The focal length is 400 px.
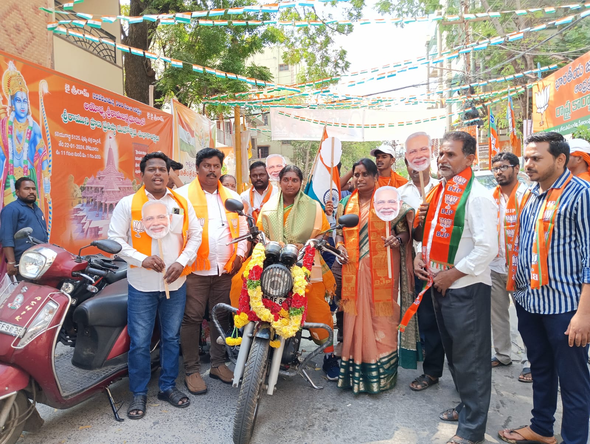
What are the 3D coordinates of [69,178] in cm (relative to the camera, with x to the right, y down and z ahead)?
(-282, -54, 500)

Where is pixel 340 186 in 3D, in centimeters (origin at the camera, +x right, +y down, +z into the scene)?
(61, -46, 527)

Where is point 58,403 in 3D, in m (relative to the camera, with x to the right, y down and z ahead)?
(-1.56, 1.19, 2.63)

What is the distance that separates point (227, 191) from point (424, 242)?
1951 millimetres

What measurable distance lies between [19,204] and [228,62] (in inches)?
323

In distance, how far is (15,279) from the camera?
446 cm

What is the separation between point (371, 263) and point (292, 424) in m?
1.40

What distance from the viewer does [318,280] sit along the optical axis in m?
3.41

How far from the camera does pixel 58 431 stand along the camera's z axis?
2795 millimetres

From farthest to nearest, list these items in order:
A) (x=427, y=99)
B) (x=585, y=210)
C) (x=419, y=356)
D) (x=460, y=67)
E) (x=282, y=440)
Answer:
(x=460, y=67) > (x=427, y=99) > (x=419, y=356) > (x=282, y=440) > (x=585, y=210)

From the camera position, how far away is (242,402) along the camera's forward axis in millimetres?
2539

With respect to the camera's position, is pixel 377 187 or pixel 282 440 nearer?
pixel 282 440

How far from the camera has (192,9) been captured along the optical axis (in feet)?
34.1

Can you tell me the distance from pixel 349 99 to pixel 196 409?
7.52 m

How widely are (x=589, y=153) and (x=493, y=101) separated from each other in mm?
7179

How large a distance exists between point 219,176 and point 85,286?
152 centimetres

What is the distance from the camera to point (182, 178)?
24.7 ft

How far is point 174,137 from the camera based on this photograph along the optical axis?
723cm

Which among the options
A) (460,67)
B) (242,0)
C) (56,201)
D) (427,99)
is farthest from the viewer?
(460,67)

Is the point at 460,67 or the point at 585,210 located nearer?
the point at 585,210

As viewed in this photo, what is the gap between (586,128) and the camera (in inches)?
249

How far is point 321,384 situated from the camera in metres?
3.62

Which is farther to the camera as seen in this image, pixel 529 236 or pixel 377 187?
pixel 377 187
